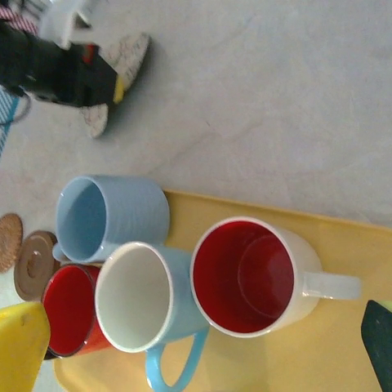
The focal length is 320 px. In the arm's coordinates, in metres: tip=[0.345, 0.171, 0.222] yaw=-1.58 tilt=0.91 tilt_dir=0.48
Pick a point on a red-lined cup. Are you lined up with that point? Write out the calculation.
Red-lined cup: pixel (249, 278)
Going straight down, the gripper lands at: (335, 304)
Offset right in the image ≈ -0.072 m
Offset up in the image ≈ 0.024 m
Image right, in the arm's axes = (cos(yaw), sin(yaw)) = (cos(-1.58), sin(-1.58)) = (-0.009, -1.000)
Image up, in the arm's axes = (-sin(yaw), cos(yaw)) = (1.000, -0.009)
Move = offset right × image right + offset up × image up = -0.072 × (-0.009, -1.000) + 0.024 × (1.000, -0.009) = (0.025, 0.072) m
Goal = tip + move = (0.345, 0.171) + (0.025, 0.072) = (0.370, 0.243) m
Length of the move = √(0.025² + 0.072²) = 0.076 m
Lined up (within 0.02 m)? 0.076 ≥ 0.02, so no
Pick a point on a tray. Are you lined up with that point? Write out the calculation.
Tray: pixel (384, 246)
Going straight down, the gripper lands at: (335, 304)
Offset right in the image ≈ 0.043 m
Offset up in the image ≈ 0.043 m
Image right, in the arm's axes = (cos(yaw), sin(yaw)) = (cos(-1.58), sin(-1.58)) = (-0.009, -1.000)
Image up, in the arm's axes = (-sin(yaw), cos(yaw)) = (1.000, -0.009)
Move = offset right × image right + offset up × image up = 0.043 × (-0.009, -1.000) + 0.043 × (1.000, -0.009) = (0.043, -0.043) m
Goal = tip + move = (0.345, 0.171) + (0.043, -0.043) = (0.388, 0.128) m
Length of the move = √(0.043² + (-0.043)²) = 0.061 m
Lined up (within 0.02 m)? 0.061 ≥ 0.02, so no
